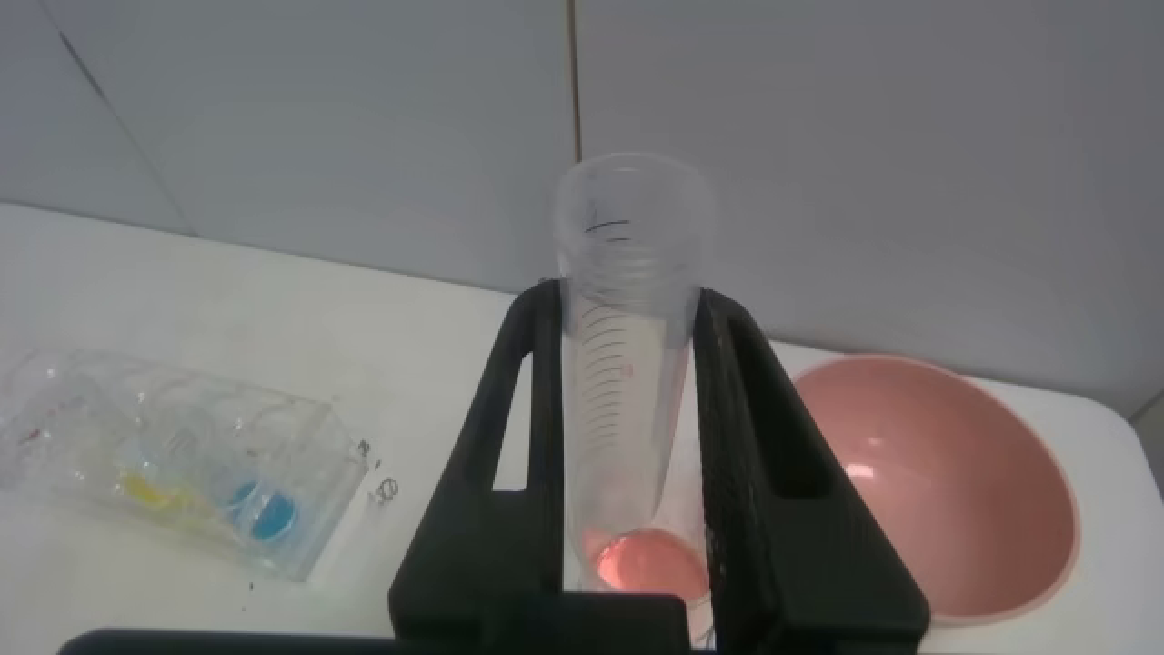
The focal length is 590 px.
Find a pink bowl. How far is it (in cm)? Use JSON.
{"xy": [955, 473], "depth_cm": 34.1}
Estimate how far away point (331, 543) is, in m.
0.37
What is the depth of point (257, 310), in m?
0.51
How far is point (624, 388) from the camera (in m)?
0.13
